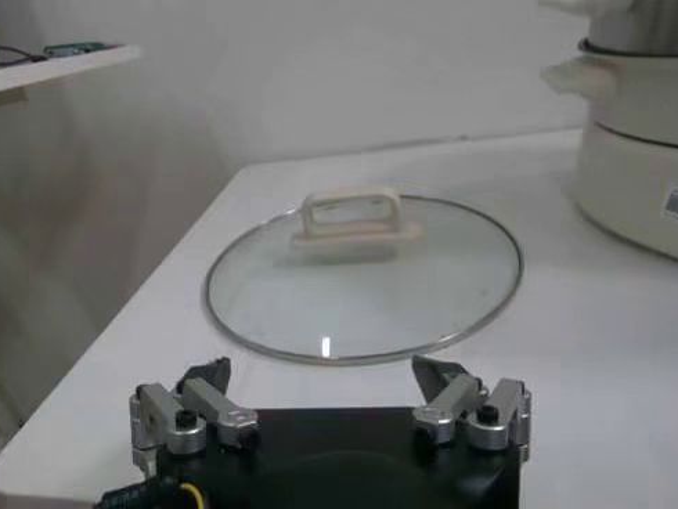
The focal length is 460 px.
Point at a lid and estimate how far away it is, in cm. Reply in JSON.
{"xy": [364, 278], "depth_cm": 39.3}
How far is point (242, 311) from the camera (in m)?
0.378
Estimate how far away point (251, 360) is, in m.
0.327
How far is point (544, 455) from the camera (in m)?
0.228
